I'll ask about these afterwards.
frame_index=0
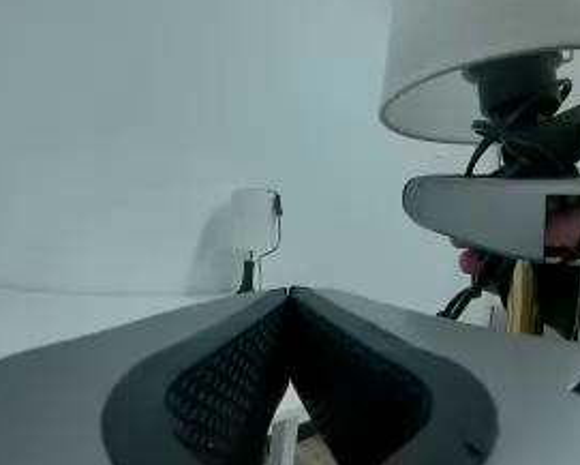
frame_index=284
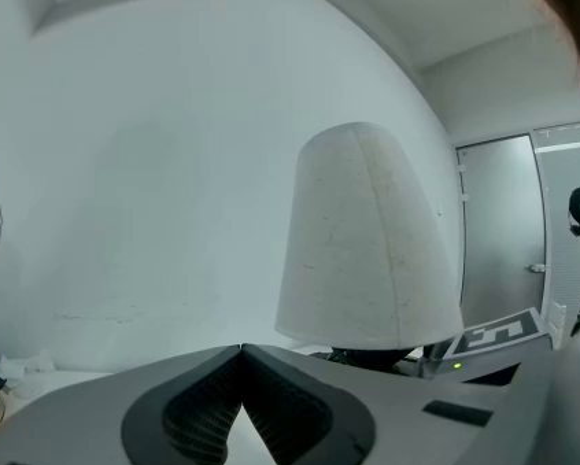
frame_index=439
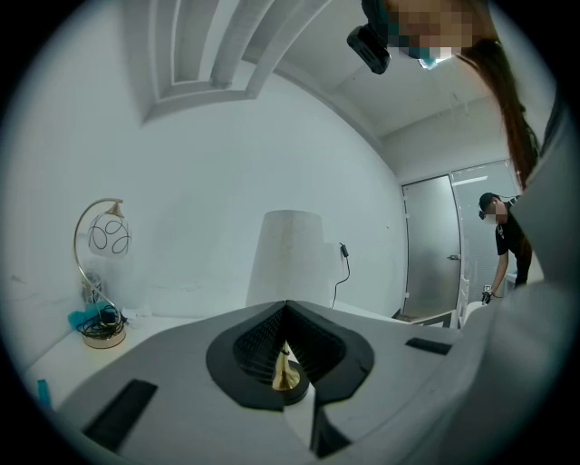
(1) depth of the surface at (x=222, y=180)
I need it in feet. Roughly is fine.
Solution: approx. 2 ft
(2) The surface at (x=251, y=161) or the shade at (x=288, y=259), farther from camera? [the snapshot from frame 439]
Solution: the surface at (x=251, y=161)
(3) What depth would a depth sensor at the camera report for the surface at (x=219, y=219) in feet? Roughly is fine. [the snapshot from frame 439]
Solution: approx. 2 ft
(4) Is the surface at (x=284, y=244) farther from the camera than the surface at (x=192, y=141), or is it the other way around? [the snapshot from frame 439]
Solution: the surface at (x=192, y=141)
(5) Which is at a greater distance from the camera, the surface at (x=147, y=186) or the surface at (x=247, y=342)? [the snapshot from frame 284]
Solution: the surface at (x=247, y=342)
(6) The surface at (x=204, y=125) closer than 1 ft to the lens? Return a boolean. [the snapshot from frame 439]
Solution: false
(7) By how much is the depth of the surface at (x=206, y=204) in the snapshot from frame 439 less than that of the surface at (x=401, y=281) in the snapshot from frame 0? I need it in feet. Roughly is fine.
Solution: 4 ft
